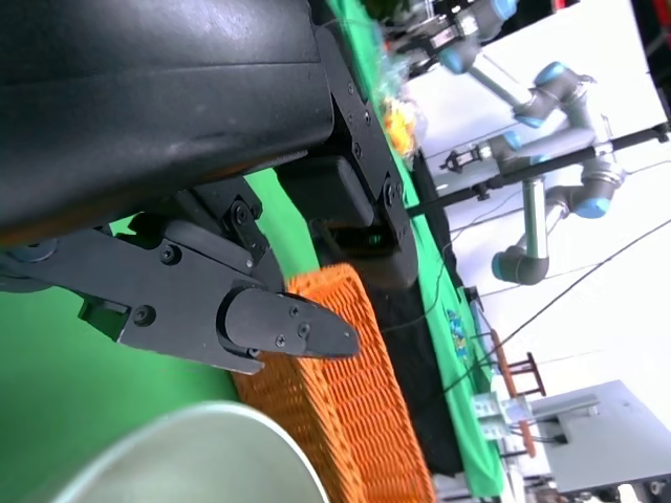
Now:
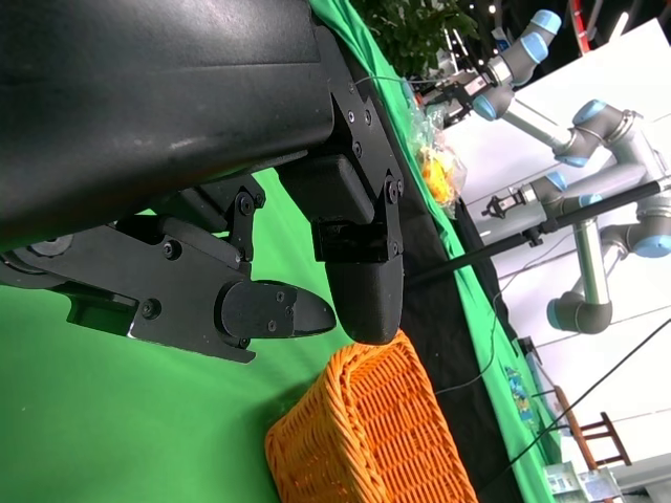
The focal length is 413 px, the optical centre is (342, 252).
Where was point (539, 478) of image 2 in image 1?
[467, 405]
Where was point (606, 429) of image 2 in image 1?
[530, 366]
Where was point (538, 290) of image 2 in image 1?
[486, 244]
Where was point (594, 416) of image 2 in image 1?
[521, 356]
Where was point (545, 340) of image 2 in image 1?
[489, 290]
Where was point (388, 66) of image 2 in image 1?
[359, 6]
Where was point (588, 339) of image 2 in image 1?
[525, 288]
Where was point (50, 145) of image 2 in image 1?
on the gripper
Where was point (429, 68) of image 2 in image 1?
[403, 10]
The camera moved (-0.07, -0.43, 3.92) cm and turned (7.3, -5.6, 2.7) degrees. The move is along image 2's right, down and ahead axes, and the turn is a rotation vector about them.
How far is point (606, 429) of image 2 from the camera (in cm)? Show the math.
Same point in image 1: (530, 366)
Lens distortion: small
Corrected for the turn = (530, 366) rotated by (-7.3, 5.6, -2.7) degrees = (598, 422)
Shift in x = 598 - 606 = -8 px, too small to triangulate
Depth ≈ 105.4 cm
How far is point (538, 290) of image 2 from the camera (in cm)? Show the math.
Same point in image 1: (486, 244)
Lens distortion: small
Corrected for the turn = (486, 244) rotated by (-7.3, 5.6, -2.7) degrees = (535, 289)
Shift in x = 535 - 538 = -3 px, too small to triangulate
Depth ≈ 185.0 cm
